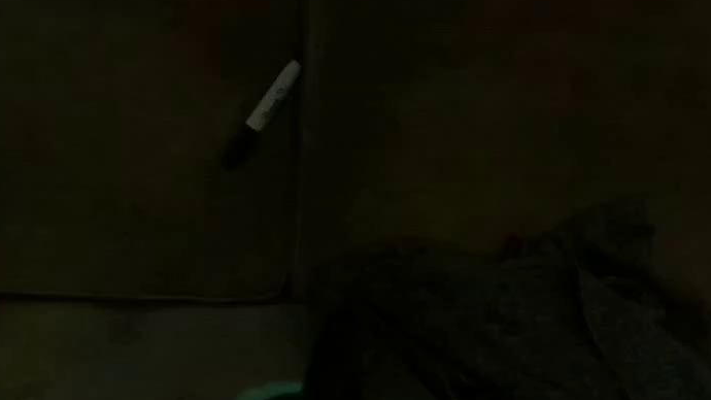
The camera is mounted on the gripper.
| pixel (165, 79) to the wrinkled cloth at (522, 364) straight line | 48.1 centimetres |
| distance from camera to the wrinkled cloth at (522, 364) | 81.2 centimetres |
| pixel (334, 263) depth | 93.8 centimetres |
